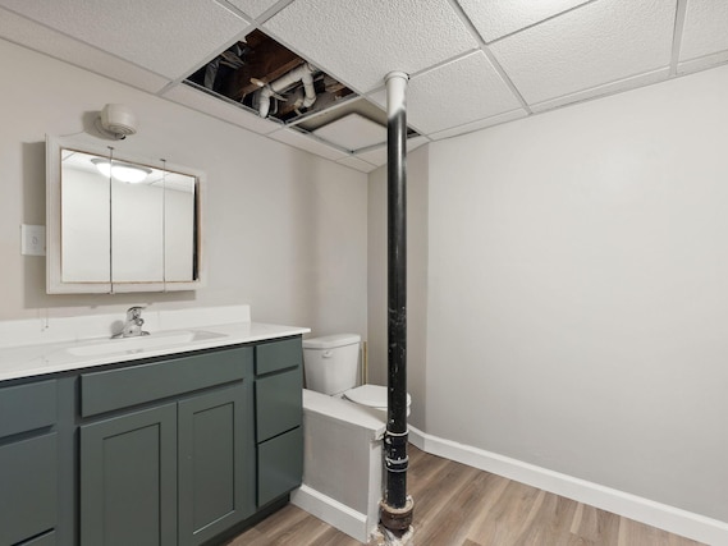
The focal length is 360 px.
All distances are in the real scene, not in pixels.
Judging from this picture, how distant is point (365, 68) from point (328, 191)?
1241 millimetres

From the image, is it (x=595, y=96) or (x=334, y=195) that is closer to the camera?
(x=595, y=96)

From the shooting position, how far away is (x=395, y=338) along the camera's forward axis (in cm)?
176

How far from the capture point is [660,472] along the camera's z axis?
5.64 feet

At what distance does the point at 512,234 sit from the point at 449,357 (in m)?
0.93

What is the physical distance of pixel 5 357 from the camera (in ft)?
4.28

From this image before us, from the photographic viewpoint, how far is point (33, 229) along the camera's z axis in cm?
158

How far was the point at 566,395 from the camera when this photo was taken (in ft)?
6.55

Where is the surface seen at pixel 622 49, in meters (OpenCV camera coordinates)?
(1.11, -0.96, 1.49)

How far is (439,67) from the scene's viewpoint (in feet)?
5.44

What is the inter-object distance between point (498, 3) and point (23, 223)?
2082 millimetres

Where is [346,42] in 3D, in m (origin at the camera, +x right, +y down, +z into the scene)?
(-0.07, -0.96, 1.50)

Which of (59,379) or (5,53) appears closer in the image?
(59,379)

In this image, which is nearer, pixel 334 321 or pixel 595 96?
pixel 595 96

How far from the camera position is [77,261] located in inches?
63.9

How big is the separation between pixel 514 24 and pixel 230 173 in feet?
5.57

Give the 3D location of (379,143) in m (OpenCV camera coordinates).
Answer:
(0.12, -0.93, 2.57)

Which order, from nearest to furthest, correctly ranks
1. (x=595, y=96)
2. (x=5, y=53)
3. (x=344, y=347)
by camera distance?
(x=5, y=53) < (x=595, y=96) < (x=344, y=347)

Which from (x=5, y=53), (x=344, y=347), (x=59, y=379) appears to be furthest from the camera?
(x=344, y=347)

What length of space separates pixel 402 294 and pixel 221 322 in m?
1.12

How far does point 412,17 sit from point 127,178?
4.90ft

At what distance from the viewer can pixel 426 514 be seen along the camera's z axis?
73.1 inches

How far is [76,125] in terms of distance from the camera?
169cm
